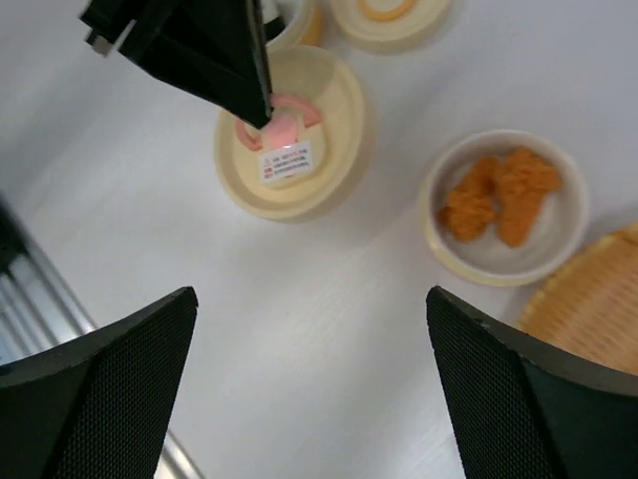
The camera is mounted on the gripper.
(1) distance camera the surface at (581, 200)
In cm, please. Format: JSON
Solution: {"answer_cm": 27.6}
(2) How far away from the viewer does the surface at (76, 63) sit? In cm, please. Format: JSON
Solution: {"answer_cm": 47.7}
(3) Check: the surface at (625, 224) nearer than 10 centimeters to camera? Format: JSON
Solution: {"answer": false}
